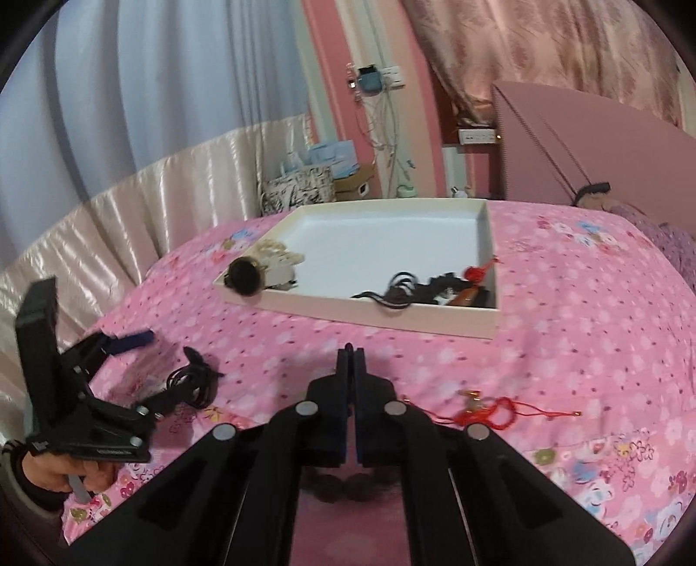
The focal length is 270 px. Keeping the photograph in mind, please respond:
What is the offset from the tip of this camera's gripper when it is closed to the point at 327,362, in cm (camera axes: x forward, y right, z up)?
(8.9, -1.8, -2.8)

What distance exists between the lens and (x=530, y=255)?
10.14 inches

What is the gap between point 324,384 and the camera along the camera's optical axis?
93mm

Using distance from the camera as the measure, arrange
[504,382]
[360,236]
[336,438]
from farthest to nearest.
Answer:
[360,236] > [504,382] > [336,438]

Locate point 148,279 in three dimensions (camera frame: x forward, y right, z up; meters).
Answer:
(0.428, -0.398, 0.013)

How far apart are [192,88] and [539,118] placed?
1038 mm

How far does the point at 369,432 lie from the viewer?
0.235 ft

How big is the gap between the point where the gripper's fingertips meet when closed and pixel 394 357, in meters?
0.090

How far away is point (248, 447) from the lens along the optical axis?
6.6 centimetres

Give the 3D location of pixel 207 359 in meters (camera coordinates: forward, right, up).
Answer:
(0.250, -0.149, -0.078)

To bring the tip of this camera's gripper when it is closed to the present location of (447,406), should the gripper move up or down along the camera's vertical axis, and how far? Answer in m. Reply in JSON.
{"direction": "down", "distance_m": 0.046}

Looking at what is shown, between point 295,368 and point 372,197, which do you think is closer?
point 295,368

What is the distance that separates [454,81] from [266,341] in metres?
0.990

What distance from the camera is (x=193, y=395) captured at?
191mm

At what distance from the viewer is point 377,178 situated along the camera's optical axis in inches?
41.11

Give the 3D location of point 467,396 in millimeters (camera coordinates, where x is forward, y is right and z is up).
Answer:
(162, 83, -77)

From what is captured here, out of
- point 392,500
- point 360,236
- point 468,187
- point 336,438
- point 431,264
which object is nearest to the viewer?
point 336,438

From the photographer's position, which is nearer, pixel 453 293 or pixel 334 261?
pixel 453 293

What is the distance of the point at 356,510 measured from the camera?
0.380ft

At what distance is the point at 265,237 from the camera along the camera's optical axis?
1.316 ft

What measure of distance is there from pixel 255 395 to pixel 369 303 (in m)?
0.125

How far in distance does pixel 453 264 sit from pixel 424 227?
0.090 metres

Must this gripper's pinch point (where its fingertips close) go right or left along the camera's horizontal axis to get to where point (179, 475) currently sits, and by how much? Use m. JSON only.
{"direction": "left", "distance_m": 0.045}

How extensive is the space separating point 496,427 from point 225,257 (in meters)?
0.464

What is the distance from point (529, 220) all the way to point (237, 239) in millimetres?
517

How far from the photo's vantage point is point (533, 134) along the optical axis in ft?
2.116

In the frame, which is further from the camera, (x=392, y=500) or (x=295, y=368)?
(x=295, y=368)
